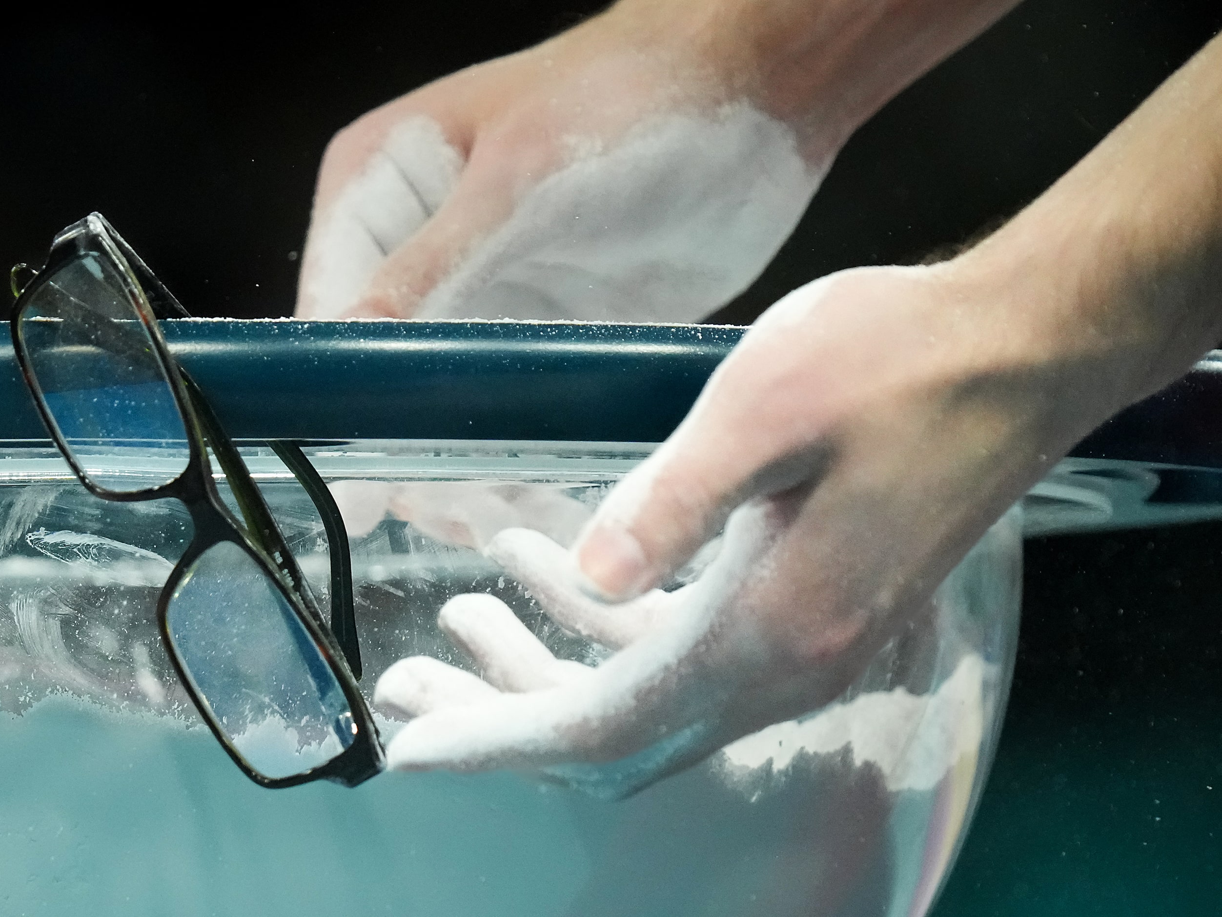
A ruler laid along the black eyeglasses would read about 13 centimetres.
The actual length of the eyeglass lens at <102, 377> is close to 5 centimetres.
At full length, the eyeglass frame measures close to 13 centimetres.
